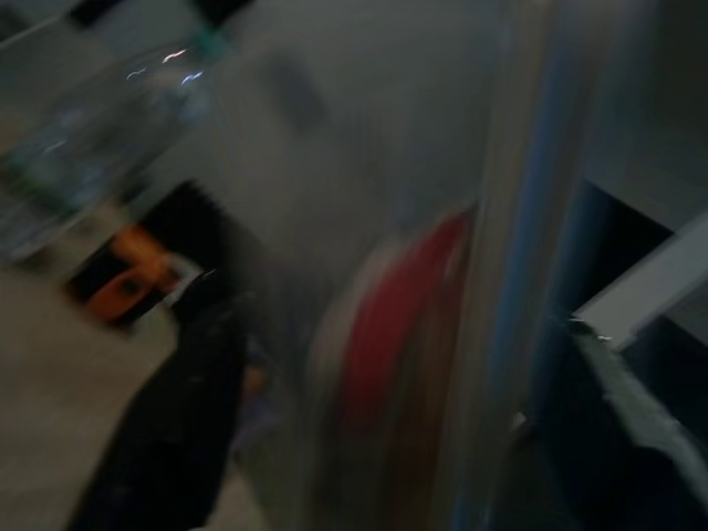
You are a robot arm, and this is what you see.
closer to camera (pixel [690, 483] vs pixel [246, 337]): Pixel [690, 483]
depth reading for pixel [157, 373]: 7.7 centimetres
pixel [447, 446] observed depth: 7.8 centimetres
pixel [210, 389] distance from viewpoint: 7.8 centimetres
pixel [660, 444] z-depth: 6.4 centimetres
